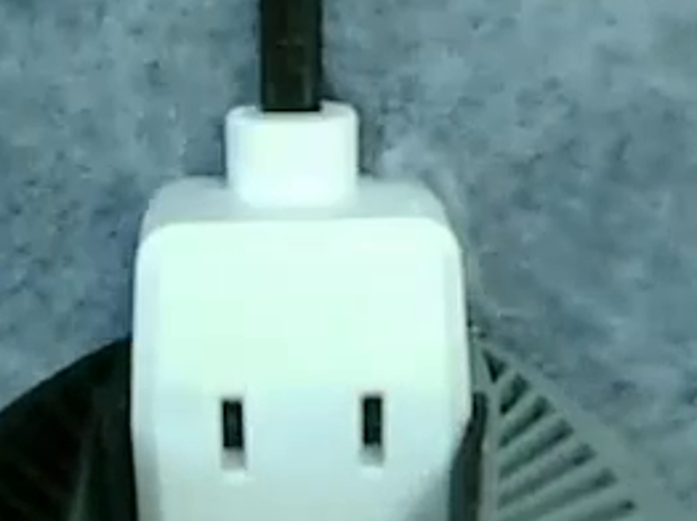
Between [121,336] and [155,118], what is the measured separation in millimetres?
25

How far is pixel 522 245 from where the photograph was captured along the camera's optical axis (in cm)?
11.7

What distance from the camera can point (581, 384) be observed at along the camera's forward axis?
12.7cm

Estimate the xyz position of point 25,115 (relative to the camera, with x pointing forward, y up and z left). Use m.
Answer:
(0.106, 0.013, 0.029)

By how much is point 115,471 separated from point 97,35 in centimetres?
4.2

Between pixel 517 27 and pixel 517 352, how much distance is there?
3.5 centimetres

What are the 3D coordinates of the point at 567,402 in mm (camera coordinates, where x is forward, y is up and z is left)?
(116, -13, -20)

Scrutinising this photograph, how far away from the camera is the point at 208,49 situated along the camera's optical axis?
10.4 centimetres

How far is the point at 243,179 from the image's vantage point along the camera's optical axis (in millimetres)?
107

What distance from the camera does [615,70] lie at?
0.108 m

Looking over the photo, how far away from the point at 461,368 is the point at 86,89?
1.66 inches

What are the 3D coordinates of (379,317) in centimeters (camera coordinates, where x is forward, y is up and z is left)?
(10.8, -0.5, -0.3)

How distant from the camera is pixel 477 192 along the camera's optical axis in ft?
0.373

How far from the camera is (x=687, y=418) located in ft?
0.429

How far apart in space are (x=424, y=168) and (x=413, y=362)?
0.059 feet

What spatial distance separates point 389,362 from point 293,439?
1.1 cm

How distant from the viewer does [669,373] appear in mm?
127

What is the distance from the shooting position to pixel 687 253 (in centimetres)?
11.9
